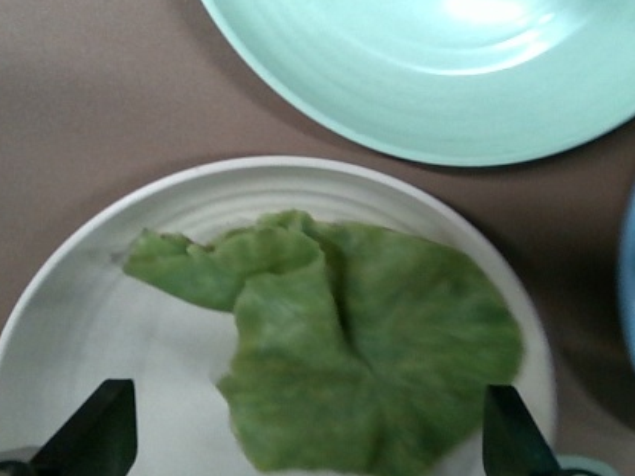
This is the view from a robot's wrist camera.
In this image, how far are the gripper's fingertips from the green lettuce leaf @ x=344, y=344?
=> Approximately 5.0 cm.
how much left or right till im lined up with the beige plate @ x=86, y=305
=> Left: 8.1 cm.
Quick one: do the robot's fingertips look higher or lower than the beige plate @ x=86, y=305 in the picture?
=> Lower.
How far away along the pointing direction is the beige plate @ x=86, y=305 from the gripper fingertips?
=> Approximately 4.1 cm.
